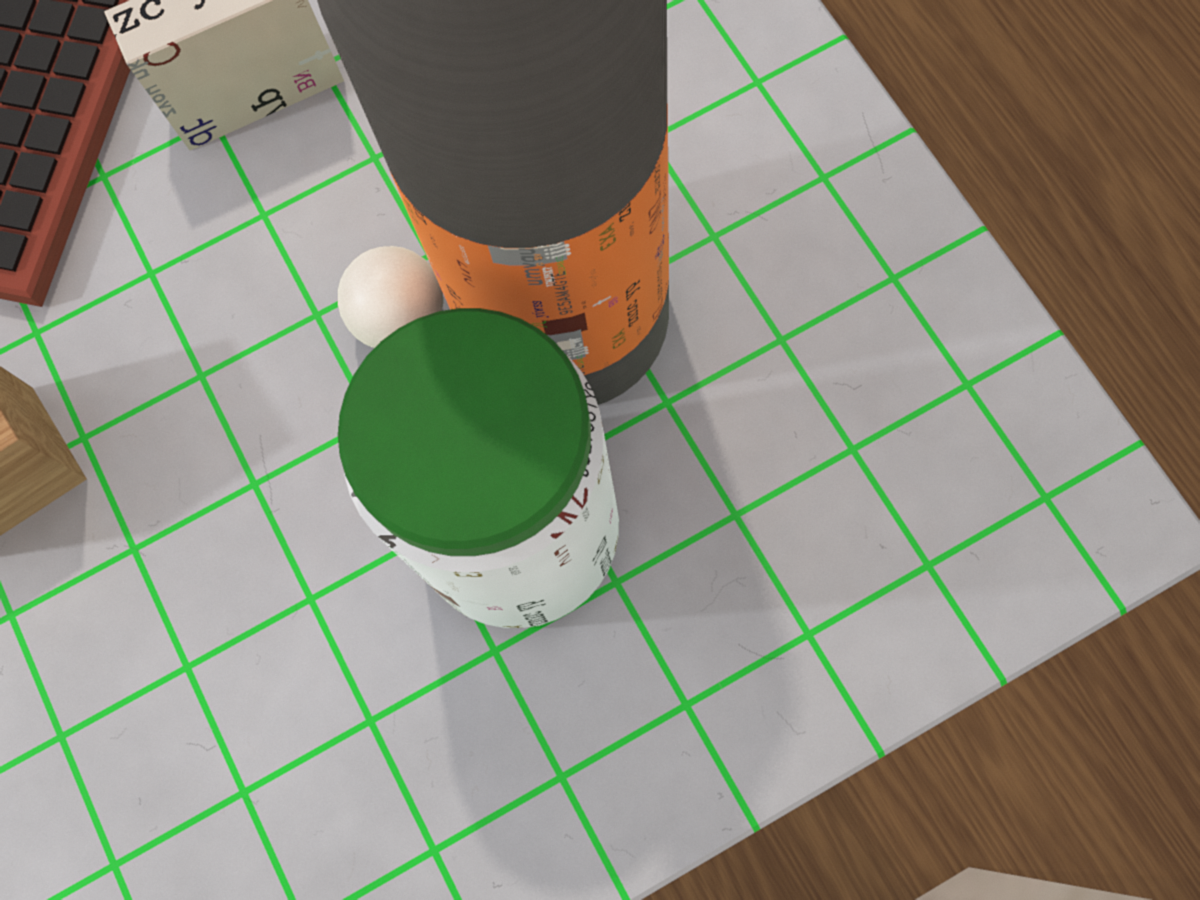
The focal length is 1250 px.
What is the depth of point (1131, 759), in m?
1.340
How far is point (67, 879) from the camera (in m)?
0.475
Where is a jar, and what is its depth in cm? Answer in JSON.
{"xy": [482, 465], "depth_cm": 36.2}
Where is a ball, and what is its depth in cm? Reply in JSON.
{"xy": [386, 292], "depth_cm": 49.0}
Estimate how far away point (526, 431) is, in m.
0.364
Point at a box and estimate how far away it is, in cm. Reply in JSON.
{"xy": [223, 59], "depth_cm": 51.8}
